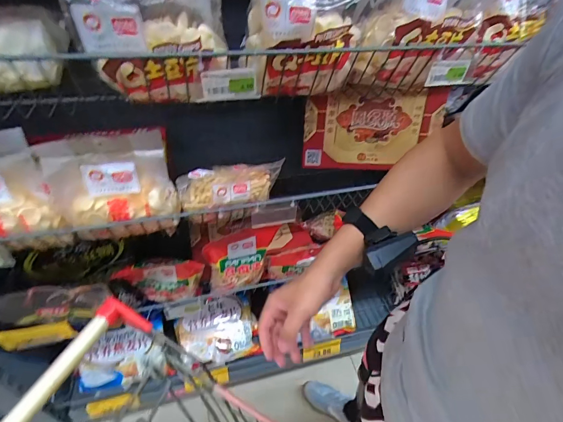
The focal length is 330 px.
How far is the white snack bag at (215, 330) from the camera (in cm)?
120.0
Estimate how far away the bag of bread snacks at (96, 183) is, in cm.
60.4
